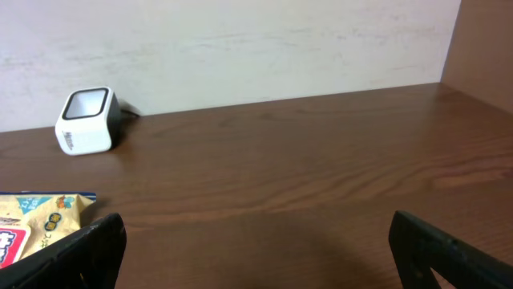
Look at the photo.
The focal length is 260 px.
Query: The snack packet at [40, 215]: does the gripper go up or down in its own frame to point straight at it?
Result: You'd move down.
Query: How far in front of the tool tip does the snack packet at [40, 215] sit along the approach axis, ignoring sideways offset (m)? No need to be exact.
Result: Looks like 0.15 metres.
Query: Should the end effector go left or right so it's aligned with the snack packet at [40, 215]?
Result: Left.
